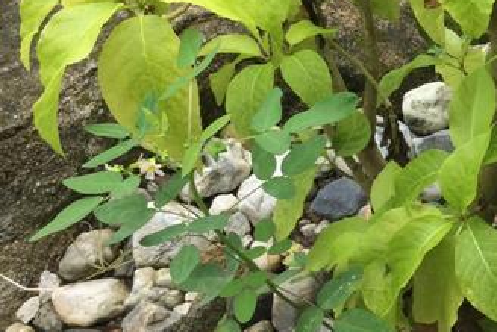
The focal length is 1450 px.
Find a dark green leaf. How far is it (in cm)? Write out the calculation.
Position in the image: (67, 217)
Opposite edges: (31, 241), (100, 199)
Span in pixels = sqrt((100 - 31)**2 + (241 - 199)**2) = 81 px
Actual span ~ 6.7 cm
Distance from the camera = focal length * actual span / span in pixels = 1450 * 6.7 / 81 = 119.9 cm
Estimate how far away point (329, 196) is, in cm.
162.1
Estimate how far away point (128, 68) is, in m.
1.15
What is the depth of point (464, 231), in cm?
115.9
